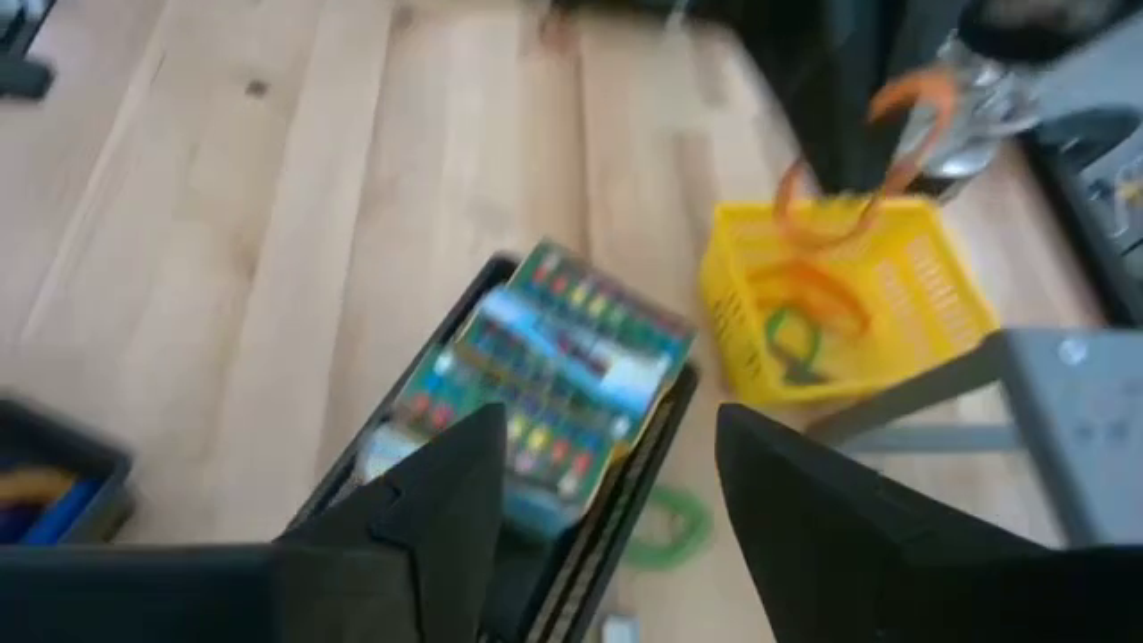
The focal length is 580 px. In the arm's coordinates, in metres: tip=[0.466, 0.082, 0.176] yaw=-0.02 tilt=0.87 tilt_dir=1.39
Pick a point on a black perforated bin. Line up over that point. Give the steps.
Black perforated bin: at (549, 579)
Where the gripper would land: (543, 517)
Gap right in the picture ~ 0.016 m
Gap up in the picture ~ -0.012 m
Picture right, in the arm's axes = (cos(yaw), sin(yaw)) = (cos(-0.02), sin(-0.02)) = (1.000, -0.020)
Picture up, in the arm's axes = (-sin(yaw), cos(yaw)) = (0.020, 1.000)
Move = gap right * picture right + gap up * picture up = 0.016 * (1.000, -0.020) + (-0.012) * (0.020, 1.000) = (0.016, -0.012) m
Goal = tip + move = (0.466, 0.082) + (0.016, -0.012) = (0.482, 0.070) m
Length of the move = sqrt(0.016**2 + (-0.012)**2) = 0.02000 m
Lined up to begin with (within 0.02 m)? 0.02000 >= 0.02, so no
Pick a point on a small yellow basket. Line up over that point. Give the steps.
Small yellow basket: at (895, 267)
Where the gripper would land: (543, 517)
Gap right in the picture ~ 0.235 m
Gap up in the picture ~ 0.176 m
Picture right, in the arm's axes = (cos(yaw), sin(yaw)) = (cos(-0.02), sin(-0.02)) = (1.000, -0.020)
Picture up, in the arm's axes = (-sin(yaw), cos(yaw)) = (0.020, 1.000)
Move = gap right * picture right + gap up * picture up = 0.235 * (1.000, -0.020) + 0.176 * (0.020, 1.000) = (0.239, 0.171) m
Goal = tip + move = (0.466, 0.082) + (0.239, 0.171) = (0.705, 0.253) m
Length of the move = sqrt(0.239**2 + 0.171**2) = 0.294 m
Lined up to begin with (within 0.02 m)? 0.294 >= 0.02, so no
